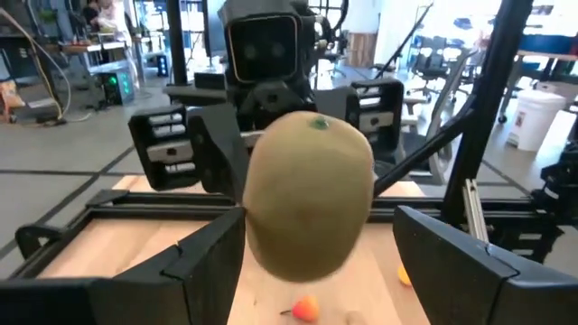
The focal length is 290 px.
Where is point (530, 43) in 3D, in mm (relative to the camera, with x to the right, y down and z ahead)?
(2879, -1465, 3480)

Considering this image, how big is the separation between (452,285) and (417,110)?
6.580 ft

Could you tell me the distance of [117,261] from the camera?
47.3cm

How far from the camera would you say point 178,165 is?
205mm

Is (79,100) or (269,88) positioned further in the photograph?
(79,100)

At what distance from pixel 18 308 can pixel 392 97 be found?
217 mm

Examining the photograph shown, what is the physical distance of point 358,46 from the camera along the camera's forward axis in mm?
5072

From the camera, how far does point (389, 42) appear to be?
4915 millimetres

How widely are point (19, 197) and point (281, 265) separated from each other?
293.1 cm

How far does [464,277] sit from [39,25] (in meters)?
5.258

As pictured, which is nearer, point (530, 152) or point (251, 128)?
point (251, 128)

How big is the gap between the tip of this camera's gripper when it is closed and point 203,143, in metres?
0.100

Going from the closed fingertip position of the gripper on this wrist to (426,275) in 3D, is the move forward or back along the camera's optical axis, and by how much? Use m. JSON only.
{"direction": "back", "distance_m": 0.025}

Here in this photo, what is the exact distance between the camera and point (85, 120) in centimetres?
380.8

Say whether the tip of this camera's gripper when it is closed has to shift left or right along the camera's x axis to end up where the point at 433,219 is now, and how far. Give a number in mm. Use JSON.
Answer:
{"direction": "right", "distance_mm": 35}

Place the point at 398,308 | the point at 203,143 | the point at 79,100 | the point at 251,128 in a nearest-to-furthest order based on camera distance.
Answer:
1. the point at 203,143
2. the point at 251,128
3. the point at 398,308
4. the point at 79,100

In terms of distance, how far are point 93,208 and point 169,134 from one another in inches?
19.68

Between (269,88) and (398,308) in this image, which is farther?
(398,308)

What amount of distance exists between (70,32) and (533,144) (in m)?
6.167

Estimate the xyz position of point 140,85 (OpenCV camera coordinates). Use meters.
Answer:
(-2.754, -1.463, 5.300)

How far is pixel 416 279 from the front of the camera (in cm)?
9.0

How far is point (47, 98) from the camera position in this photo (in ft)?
12.899

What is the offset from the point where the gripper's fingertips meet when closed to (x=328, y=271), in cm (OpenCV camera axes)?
(0.4, 2.2, 0.3)

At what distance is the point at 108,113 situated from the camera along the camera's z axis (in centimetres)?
412.2

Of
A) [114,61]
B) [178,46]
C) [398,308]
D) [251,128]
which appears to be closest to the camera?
[251,128]

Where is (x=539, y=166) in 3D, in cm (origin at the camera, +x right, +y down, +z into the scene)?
(248.2, 1.1, 289.0)

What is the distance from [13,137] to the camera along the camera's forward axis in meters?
3.185
